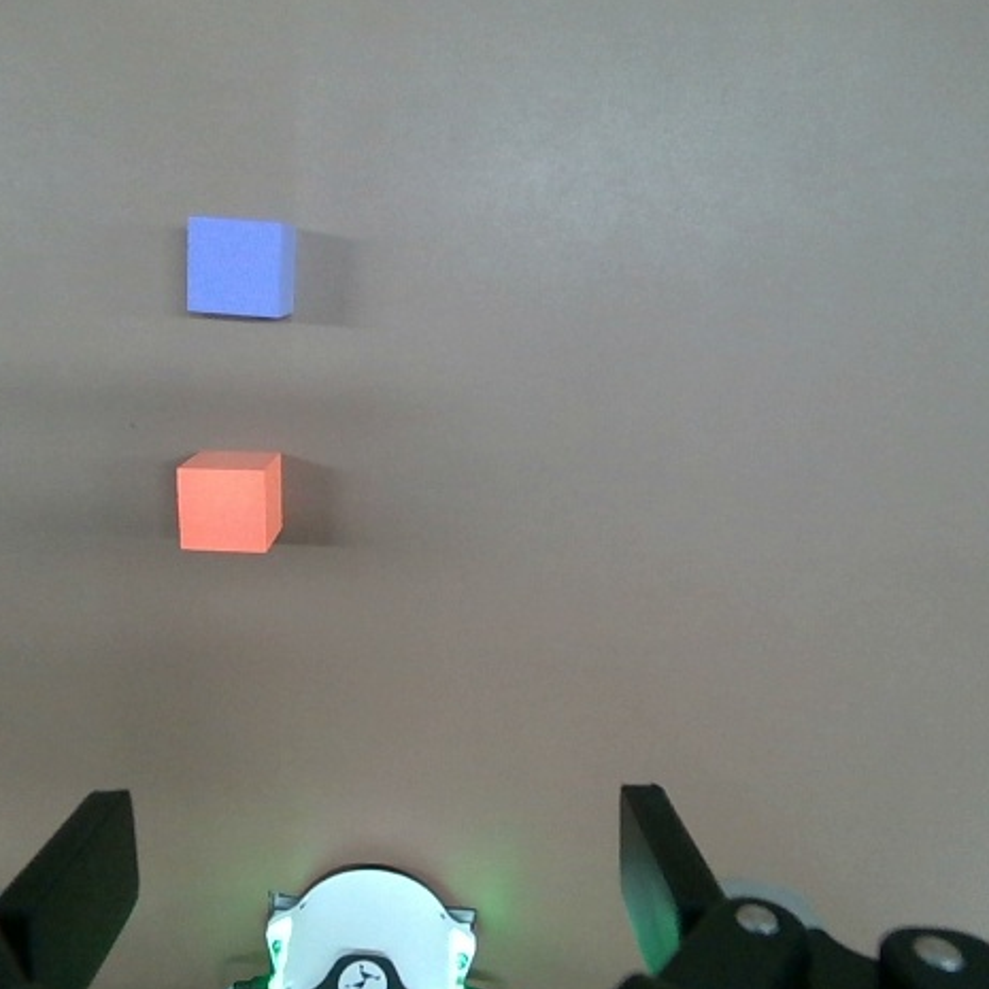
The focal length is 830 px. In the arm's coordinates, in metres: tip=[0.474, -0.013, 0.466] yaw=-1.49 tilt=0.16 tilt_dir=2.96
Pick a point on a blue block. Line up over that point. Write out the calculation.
Blue block: at (241, 262)
Going straight down, the gripper lands at: (436, 415)
Error right in the image ≈ -0.121 m
Error up in the image ≈ 0.111 m
Image right, in the arm's axes = (cos(yaw), sin(yaw)) = (cos(-1.49), sin(-1.49)) = (0.081, -0.997)
Image up, in the arm's axes = (-sin(yaw), cos(yaw)) = (0.997, 0.081)
Move = error right * image right + error up * image up = -0.121 * (0.081, -0.997) + 0.111 * (0.997, 0.081) = (0.101, 0.130) m
Goal = tip + move = (0.474, -0.013) + (0.101, 0.130) = (0.575, 0.117) m
Length of the move = sqrt(0.101^2 + 0.130^2) = 0.165 m
Lined up to begin with (within 0.02 m)? 0.165 >= 0.02, so no
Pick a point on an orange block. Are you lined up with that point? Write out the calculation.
Orange block: at (226, 488)
Going straight down, the gripper lands at: (436, 415)
Error right in the image ≈ -0.144 m
Error up in the image ≈ -0.039 m
Image right, in the arm's axes = (cos(yaw), sin(yaw)) = (cos(-1.49), sin(-1.49)) = (0.081, -0.997)
Image up, in the arm's axes = (-sin(yaw), cos(yaw)) = (0.997, 0.081)
Move = error right * image right + error up * image up = -0.144 * (0.081, -0.997) + (-0.039) * (0.997, 0.081) = (-0.051, 0.140) m
Goal = tip + move = (0.474, -0.013) + (-0.051, 0.140) = (0.423, 0.127) m
Length of the move = sqrt((-0.051)^2 + 0.140^2) = 0.149 m
Lined up (within 0.02 m)? 0.149 >= 0.02, so no
